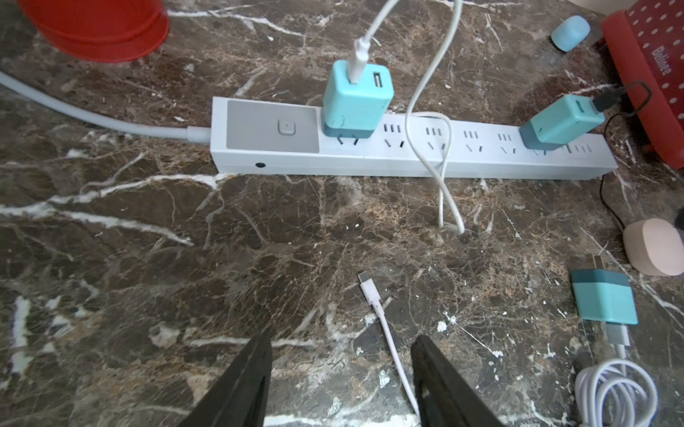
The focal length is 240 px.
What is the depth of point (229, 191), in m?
0.186
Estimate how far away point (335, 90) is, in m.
0.149
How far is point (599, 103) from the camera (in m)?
0.206
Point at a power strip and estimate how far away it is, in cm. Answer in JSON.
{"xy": [269, 138], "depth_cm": 17.4}
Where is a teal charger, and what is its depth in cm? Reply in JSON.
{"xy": [571, 116], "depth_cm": 20.6}
